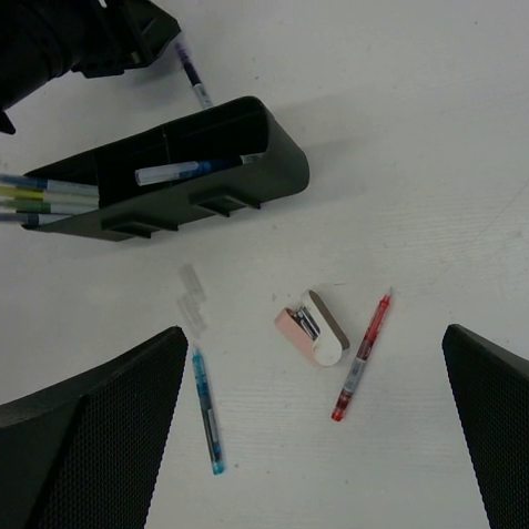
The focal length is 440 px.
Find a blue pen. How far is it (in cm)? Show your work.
Position in the image: (197, 363)
Endpoints: (195, 345), (219, 472)
Span in pixels = √((219 − 195)² + (472 − 345)²) = 129 px
True span ≈ 12.1 cm
Depth = focal length × true span ÷ span in pixels = 440 × 12.1 ÷ 129 = 41.3 cm
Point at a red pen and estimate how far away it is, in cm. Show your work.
Position in the image: (366, 348)
Endpoints: (336, 420), (390, 288)
Span in pixels = √((390 − 336)² + (420 − 288)²) = 143 px
True span ≈ 12.2 cm
Depth = focal length × true span ÷ span in pixels = 440 × 12.2 ÷ 143 = 37.5 cm
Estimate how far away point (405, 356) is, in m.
0.365
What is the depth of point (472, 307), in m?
0.352
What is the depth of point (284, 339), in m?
0.397
